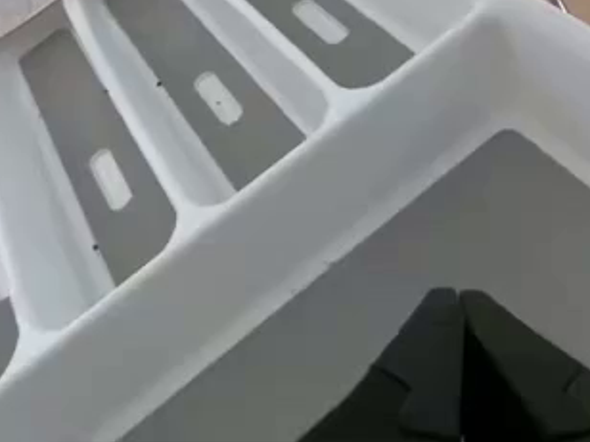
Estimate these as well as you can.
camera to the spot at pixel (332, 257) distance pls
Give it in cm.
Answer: Approximately 21.7 cm.
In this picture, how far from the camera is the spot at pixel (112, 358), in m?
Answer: Approximately 0.203 m.
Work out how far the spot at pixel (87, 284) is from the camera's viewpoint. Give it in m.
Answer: Approximately 0.243 m.
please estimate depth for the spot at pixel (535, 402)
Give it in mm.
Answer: Approximately 63 mm.
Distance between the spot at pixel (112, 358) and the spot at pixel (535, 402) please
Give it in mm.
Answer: Approximately 163 mm.
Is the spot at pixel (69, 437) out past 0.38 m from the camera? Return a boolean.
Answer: False
